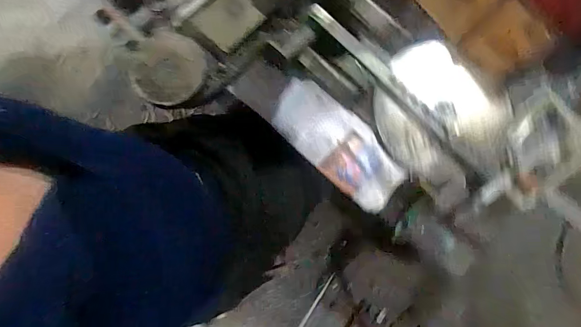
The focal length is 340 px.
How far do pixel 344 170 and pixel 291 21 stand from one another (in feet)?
0.836

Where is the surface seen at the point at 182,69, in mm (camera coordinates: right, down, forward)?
(-147, -128, 468)

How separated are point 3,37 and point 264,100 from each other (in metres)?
0.503

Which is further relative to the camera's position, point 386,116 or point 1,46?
point 1,46

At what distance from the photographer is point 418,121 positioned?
18.55 inches

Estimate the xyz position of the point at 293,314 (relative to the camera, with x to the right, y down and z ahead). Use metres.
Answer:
(0.013, 0.576, 1.313)

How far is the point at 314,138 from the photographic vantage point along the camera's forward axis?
0.609m

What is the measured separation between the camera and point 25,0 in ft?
2.003

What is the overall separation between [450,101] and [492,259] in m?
1.265

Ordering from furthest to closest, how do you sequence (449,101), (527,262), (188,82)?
(527,262) → (449,101) → (188,82)

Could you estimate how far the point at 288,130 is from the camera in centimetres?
62.9

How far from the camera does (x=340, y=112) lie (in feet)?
1.887

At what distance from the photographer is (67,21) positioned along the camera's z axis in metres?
0.657

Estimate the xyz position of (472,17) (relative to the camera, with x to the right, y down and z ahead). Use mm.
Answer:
(324, -258, 610)

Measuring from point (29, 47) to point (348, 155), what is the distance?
64.9cm

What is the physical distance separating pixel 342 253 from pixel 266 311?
1.232ft

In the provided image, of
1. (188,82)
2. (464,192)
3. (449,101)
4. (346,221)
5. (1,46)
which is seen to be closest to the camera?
(188,82)

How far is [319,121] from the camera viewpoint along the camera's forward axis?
59.7cm

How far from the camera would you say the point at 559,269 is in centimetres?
134.8

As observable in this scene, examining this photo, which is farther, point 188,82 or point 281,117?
point 281,117

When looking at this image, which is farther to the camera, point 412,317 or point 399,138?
point 412,317

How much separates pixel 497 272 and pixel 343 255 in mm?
721

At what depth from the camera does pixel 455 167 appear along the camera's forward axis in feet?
1.566
